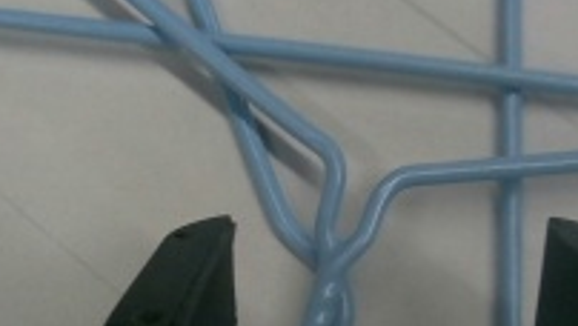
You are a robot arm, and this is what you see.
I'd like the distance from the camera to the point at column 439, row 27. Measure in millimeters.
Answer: Looks like 146 millimeters.
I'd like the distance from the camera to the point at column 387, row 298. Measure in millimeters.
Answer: Looks like 130 millimeters.
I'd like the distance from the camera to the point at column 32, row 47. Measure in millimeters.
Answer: Looks like 148 millimeters.
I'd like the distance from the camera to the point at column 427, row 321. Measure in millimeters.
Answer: Looks like 128 millimeters.
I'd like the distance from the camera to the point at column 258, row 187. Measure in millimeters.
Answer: Looks like 137 millimeters.
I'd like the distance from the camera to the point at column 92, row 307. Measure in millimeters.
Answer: Looks like 132 millimeters.
